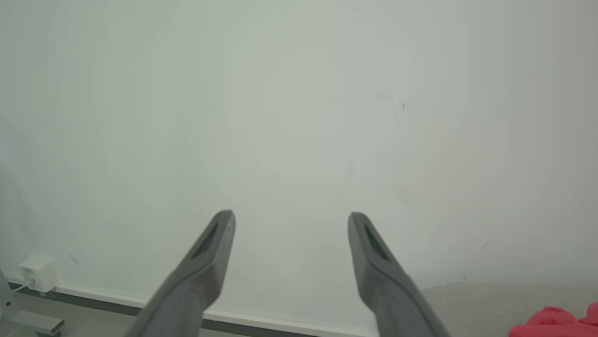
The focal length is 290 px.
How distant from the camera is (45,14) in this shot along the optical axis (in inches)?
23.46

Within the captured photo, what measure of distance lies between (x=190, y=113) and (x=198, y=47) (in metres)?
0.124

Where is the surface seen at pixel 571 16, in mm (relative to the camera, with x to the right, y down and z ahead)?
(387, -216, 416)

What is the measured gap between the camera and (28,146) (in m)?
0.712

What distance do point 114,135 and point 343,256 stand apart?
22.76 inches

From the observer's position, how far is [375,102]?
513 mm

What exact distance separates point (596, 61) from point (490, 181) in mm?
223

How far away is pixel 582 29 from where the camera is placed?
1.368ft

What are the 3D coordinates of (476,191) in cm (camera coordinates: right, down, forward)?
(31.9, 4.2, 51.6)

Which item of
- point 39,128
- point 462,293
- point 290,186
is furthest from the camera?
point 39,128

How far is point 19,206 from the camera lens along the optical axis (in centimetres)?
78.6

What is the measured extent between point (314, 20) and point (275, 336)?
0.726 meters

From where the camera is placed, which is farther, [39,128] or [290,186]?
[39,128]

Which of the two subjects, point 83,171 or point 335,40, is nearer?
point 335,40

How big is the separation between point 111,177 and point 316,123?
20.26 inches

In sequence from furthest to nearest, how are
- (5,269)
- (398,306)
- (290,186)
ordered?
(5,269) > (290,186) > (398,306)

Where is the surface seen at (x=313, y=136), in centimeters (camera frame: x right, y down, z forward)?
(2.5, -5.9, 55.3)

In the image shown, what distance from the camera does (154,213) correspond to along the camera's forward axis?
0.687m

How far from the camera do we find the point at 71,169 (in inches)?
27.61

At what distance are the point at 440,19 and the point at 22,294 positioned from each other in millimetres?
1408

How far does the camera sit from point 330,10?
1.606ft

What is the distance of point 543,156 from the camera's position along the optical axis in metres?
0.475

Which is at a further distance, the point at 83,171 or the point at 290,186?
the point at 83,171
